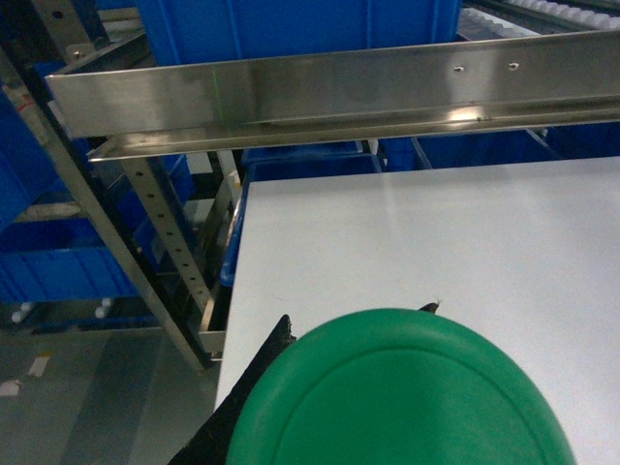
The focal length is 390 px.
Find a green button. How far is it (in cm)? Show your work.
Pixel: (397, 402)
Opposite edges: (255, 386), (535, 386)
Size in the image = 535 - 255 = 280 px
Physical size: about 5.7 cm
Depth = focal length * physical size / size in the image = 390 * 5.7 / 280 = 7.9 cm
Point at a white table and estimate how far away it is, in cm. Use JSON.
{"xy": [435, 232], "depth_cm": 47.8}
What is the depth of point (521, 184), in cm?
52.5
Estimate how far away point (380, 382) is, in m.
0.08
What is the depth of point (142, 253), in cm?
83.5
